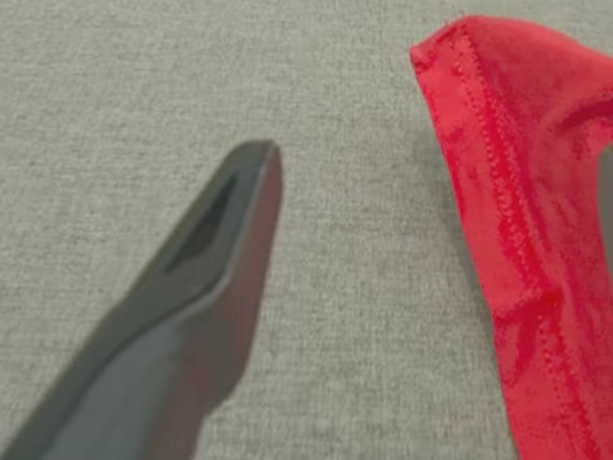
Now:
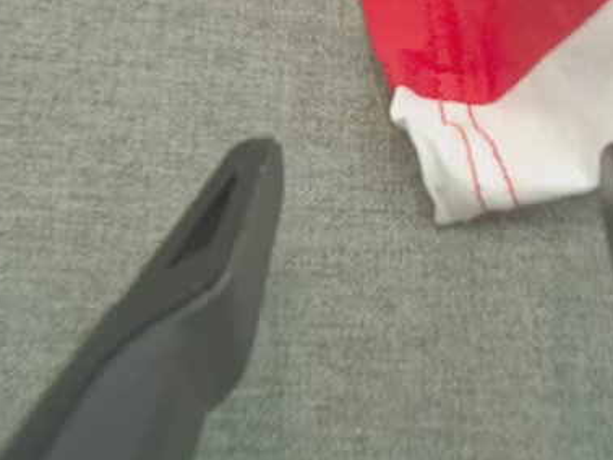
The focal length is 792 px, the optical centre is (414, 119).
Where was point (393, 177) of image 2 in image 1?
out of view
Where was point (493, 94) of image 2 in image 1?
out of view
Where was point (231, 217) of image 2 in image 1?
on the gripper
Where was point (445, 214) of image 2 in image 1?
out of view
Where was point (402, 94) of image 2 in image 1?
out of view
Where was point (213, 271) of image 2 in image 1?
on the gripper
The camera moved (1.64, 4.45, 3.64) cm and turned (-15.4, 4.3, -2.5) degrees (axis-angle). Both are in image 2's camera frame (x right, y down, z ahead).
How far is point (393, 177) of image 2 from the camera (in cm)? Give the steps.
Same point in image 1: out of view, so can't triangulate
Depth by eye ≈ 13.6 cm
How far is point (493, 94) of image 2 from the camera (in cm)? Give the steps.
Same point in image 1: out of view, so can't triangulate
Depth by eye ≈ 13.9 cm
